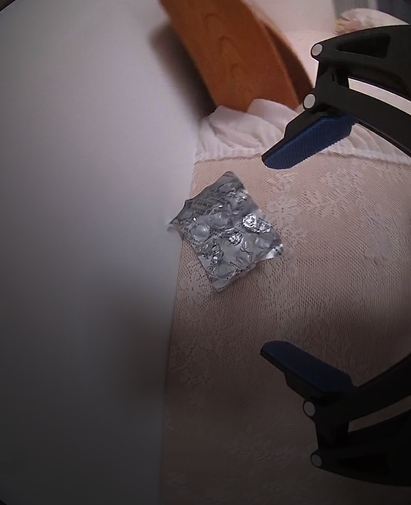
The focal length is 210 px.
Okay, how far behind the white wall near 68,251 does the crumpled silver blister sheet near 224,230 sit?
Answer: 8.2 cm
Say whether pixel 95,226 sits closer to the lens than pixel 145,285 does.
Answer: yes
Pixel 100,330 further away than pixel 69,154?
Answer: yes
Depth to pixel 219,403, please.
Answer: 15.0 cm
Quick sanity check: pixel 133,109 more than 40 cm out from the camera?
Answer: no
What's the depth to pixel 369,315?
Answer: 12.8 cm
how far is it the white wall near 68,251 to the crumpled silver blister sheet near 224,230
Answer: 12.9 cm
